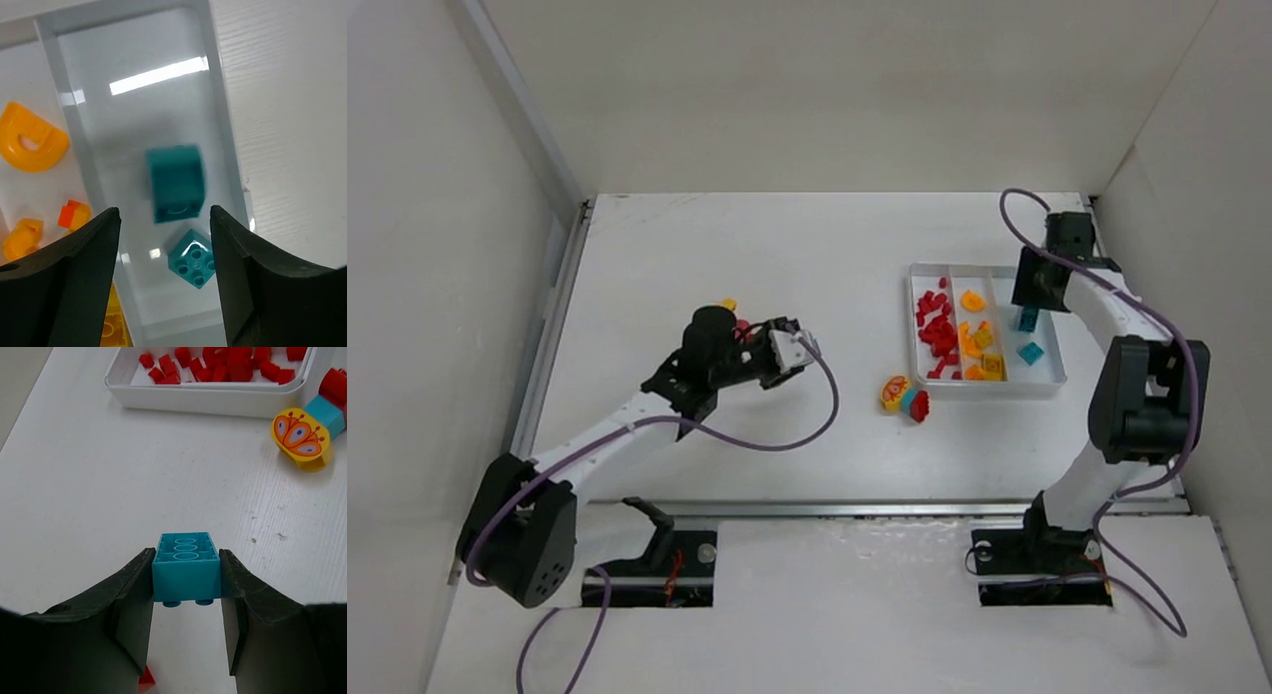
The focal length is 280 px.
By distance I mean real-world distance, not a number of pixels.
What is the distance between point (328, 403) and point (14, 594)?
0.446 m

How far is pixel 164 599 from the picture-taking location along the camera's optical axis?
0.431ft

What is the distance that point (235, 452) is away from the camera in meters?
0.325

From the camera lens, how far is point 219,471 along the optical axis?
32.6 centimetres

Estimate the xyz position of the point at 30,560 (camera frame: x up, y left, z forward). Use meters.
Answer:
(-0.056, 0.200, 0.412)

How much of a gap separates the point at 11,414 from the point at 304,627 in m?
0.621

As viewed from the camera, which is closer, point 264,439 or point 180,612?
point 180,612

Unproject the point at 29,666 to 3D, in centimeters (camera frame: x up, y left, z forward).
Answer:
(-2.3, 2.3, 4.6)

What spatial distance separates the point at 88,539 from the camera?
0.378 meters

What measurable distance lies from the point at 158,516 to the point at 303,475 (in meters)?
0.170

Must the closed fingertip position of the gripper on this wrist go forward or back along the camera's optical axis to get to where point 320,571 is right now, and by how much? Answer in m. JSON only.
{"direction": "forward", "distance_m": 0.098}

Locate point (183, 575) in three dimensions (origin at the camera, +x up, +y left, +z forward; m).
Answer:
(-0.025, -0.005, 0.128)

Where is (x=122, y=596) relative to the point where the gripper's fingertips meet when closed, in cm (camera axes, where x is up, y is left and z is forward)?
(-0.5, 2.3, -6.2)

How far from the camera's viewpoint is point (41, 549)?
410mm

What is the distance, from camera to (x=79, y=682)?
6.3cm

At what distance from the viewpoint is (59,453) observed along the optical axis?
460 millimetres

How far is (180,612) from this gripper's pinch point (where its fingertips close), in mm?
164

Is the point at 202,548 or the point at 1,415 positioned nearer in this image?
the point at 202,548

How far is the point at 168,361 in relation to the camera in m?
0.388

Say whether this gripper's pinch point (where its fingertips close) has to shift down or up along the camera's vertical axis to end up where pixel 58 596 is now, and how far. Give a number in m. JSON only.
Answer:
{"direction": "down", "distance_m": 0.078}

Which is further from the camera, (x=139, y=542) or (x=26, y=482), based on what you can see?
(x=26, y=482)

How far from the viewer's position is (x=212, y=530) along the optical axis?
0.307 metres

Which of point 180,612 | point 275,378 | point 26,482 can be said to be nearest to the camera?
point 180,612

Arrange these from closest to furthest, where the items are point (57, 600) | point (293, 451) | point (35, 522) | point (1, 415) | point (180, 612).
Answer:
point (293, 451) → point (180, 612) → point (57, 600) → point (35, 522) → point (1, 415)

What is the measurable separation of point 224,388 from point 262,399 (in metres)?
0.043

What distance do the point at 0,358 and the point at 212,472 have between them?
0.435m

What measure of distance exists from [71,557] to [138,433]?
0.190 meters
